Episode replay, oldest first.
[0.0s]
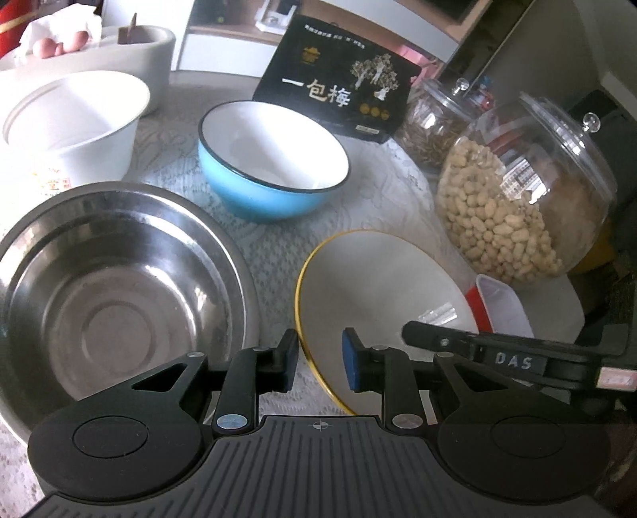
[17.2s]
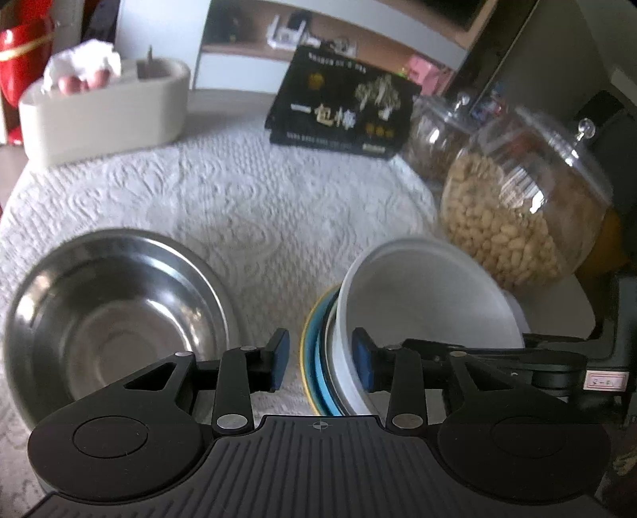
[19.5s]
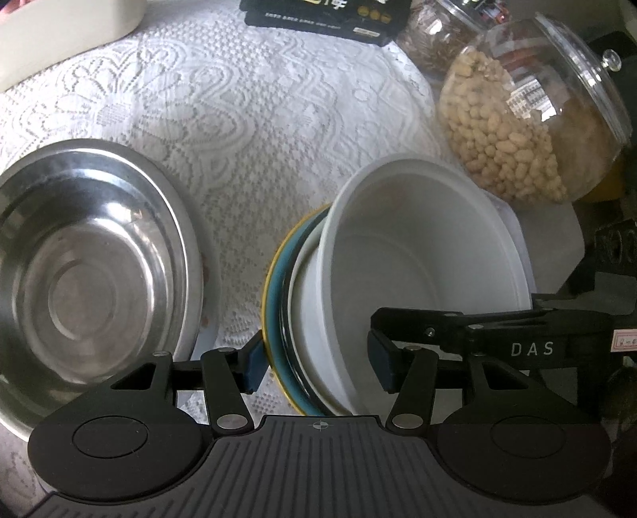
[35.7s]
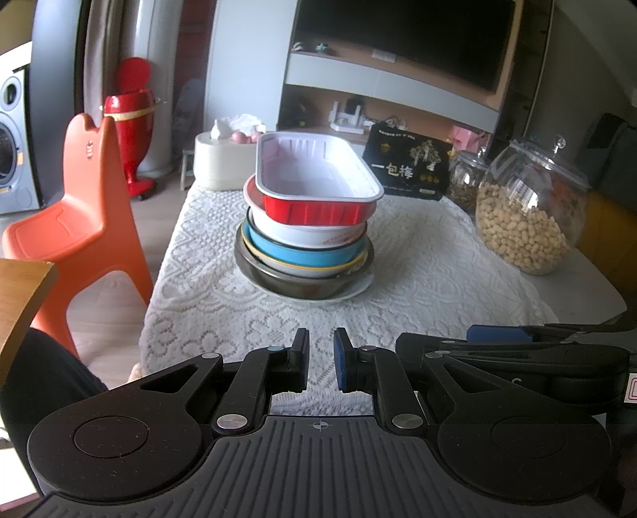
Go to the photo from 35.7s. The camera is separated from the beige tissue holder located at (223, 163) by 53.7 cm.
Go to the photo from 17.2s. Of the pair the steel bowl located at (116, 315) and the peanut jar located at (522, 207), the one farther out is the peanut jar.
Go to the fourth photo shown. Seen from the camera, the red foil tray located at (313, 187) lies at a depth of 33.6 cm.
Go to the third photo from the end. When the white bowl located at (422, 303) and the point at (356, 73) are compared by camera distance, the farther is the point at (356, 73).
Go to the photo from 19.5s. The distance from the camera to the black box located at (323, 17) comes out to 30.8 cm.
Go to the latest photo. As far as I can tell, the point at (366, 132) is 202.0 cm from the camera.
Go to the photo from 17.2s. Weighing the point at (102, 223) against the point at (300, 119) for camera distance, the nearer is the point at (102, 223).
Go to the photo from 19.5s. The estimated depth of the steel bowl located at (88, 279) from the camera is 15.6 cm.
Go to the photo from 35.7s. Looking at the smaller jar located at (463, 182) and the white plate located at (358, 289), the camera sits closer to the white plate.
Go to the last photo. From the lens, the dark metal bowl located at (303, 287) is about 31.6 cm away.
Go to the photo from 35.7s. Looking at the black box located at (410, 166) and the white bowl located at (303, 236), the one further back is the black box.
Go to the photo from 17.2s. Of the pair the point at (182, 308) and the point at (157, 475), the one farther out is the point at (182, 308).
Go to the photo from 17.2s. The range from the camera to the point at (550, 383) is 11.5 cm.
